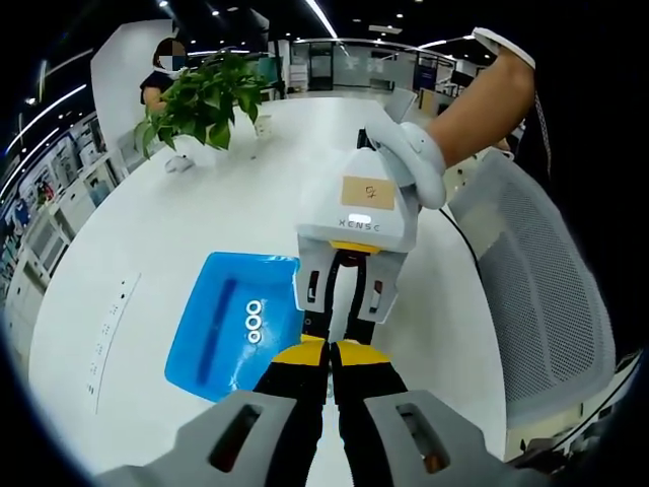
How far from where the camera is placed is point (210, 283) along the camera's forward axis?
232 millimetres

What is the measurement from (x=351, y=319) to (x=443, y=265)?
0.662 feet

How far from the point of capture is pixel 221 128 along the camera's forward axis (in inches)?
16.57

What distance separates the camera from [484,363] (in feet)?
0.600

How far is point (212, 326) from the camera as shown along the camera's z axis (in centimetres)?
22.2

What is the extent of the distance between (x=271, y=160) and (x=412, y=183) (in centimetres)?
51.2

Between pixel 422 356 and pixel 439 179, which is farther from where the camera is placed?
pixel 422 356

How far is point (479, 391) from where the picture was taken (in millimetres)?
160

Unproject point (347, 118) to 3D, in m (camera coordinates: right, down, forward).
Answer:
(0.085, -0.582, 0.871)

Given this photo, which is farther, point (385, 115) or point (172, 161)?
point (385, 115)

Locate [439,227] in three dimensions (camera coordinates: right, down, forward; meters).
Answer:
(0.200, -0.029, 0.350)

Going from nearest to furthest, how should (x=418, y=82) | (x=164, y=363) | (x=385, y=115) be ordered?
1. (x=164, y=363)
2. (x=385, y=115)
3. (x=418, y=82)

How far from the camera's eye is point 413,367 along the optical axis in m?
0.195

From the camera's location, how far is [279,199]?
40.6 cm

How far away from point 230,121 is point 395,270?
1.721 ft

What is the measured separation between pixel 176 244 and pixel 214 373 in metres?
0.252

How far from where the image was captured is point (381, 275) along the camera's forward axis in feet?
0.534
